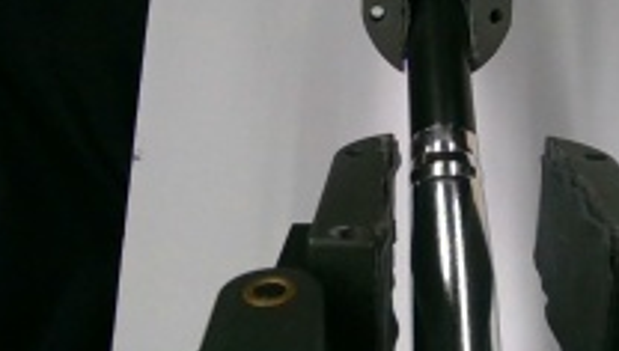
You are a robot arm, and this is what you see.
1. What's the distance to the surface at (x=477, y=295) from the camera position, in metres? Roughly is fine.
0.09 m.
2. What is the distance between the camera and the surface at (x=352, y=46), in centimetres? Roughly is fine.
23 cm.
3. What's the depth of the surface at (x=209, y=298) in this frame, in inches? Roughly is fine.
8 in.
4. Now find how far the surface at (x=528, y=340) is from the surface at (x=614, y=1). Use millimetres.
122 mm.
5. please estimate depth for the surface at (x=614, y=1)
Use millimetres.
214 mm.
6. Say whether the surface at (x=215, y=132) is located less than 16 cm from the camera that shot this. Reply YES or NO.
NO.
